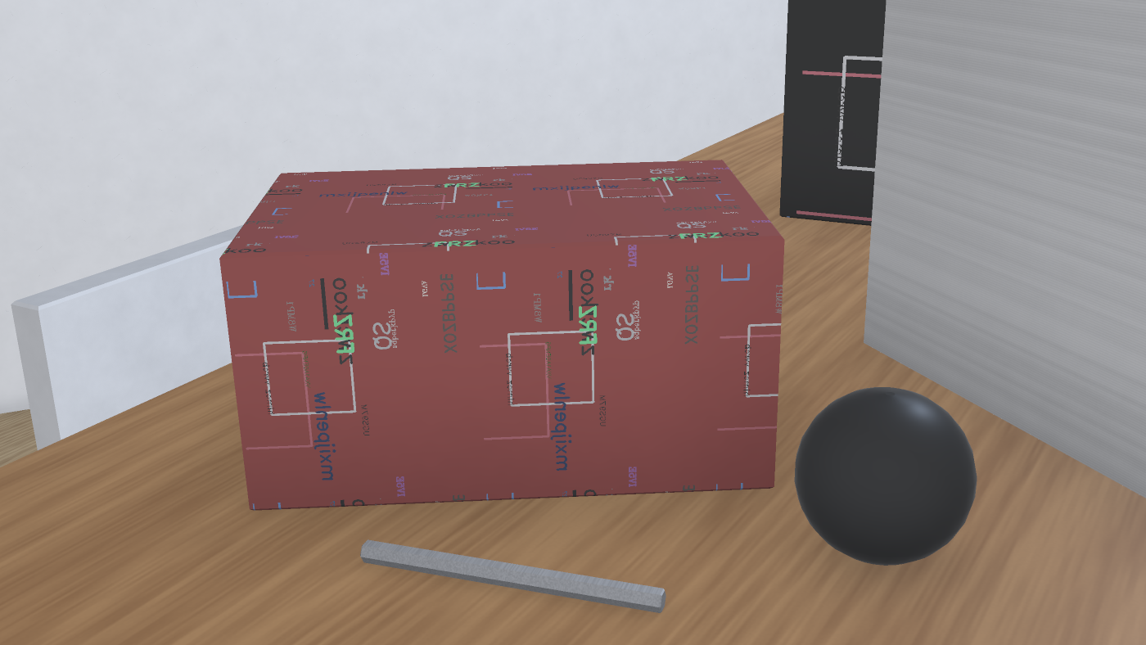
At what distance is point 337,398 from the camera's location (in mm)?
303

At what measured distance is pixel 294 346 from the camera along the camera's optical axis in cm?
29.8

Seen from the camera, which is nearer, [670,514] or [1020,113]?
[670,514]

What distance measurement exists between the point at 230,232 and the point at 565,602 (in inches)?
67.15

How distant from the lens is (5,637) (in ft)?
0.861

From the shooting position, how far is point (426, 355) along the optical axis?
0.300 metres

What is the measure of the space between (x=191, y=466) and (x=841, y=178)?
0.321m

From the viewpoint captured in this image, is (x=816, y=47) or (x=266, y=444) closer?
(x=266, y=444)

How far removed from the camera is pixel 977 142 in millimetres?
348

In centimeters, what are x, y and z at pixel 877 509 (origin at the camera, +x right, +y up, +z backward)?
(6.4, -3.9, -26.3)

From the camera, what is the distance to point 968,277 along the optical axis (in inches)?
14.19

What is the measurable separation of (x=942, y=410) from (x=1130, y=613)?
0.186 feet

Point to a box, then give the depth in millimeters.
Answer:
(504,334), 300 millimeters

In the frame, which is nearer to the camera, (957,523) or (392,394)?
(957,523)

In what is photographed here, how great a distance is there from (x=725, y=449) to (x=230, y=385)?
165 millimetres

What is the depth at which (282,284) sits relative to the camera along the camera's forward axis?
0.959 feet

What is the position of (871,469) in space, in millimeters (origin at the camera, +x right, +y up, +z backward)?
(63, -31, -263)

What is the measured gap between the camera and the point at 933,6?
357 mm
